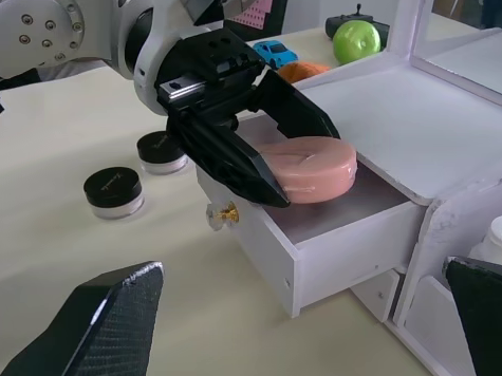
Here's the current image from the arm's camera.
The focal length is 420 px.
(1) Any idea how wide the compact located at (112,190) is?
Solution: 50 millimetres
